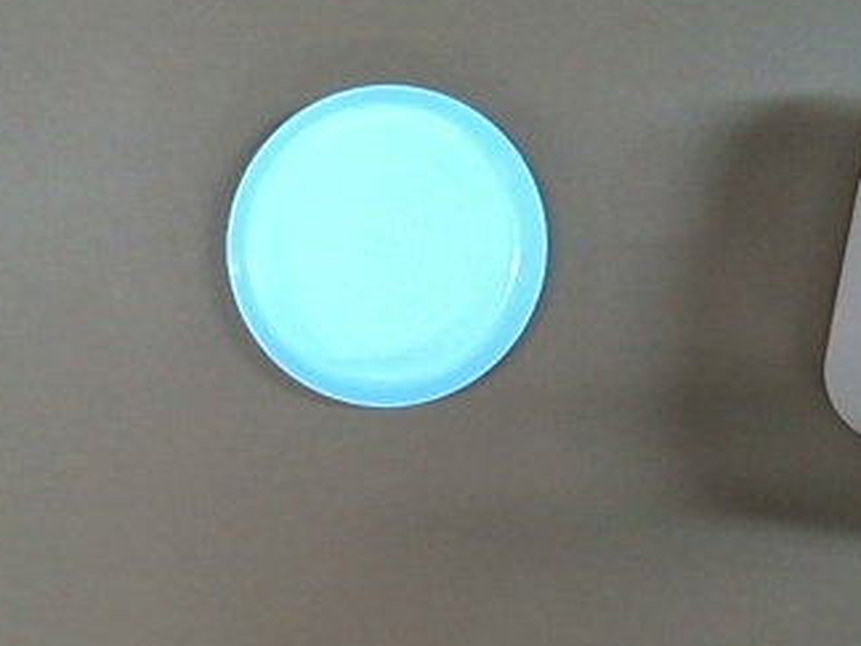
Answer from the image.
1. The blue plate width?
188 mm
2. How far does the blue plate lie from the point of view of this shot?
613 mm
